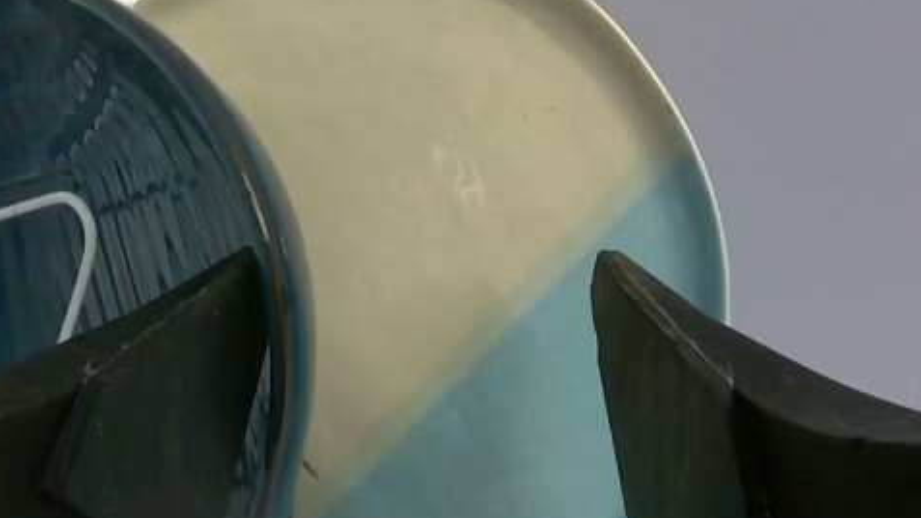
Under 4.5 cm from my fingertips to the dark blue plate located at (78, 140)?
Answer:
No
